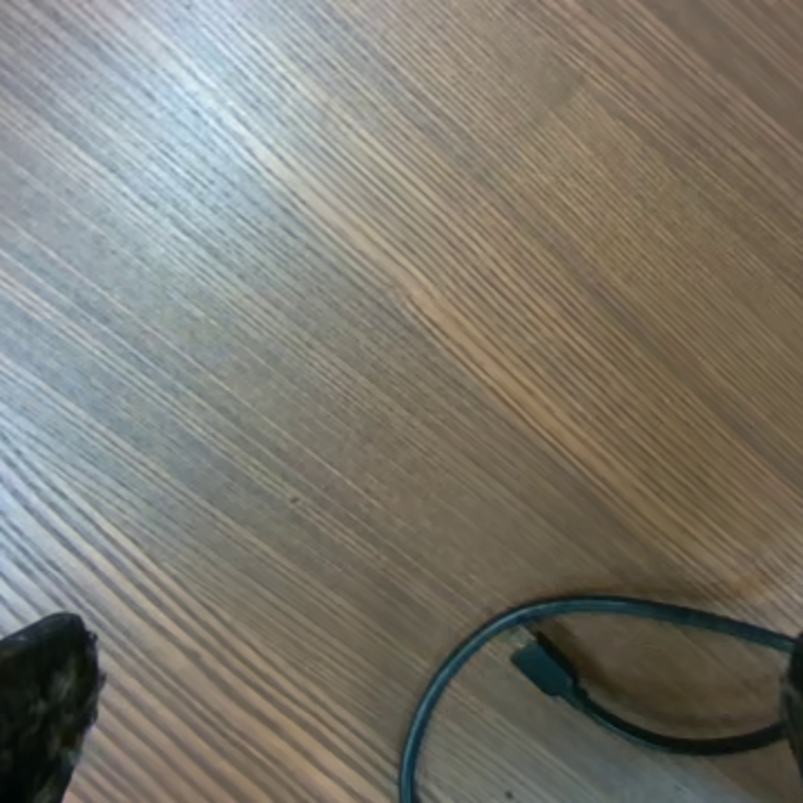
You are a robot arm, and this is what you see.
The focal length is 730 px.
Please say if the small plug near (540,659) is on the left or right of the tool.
right
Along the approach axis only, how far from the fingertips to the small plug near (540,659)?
121 mm
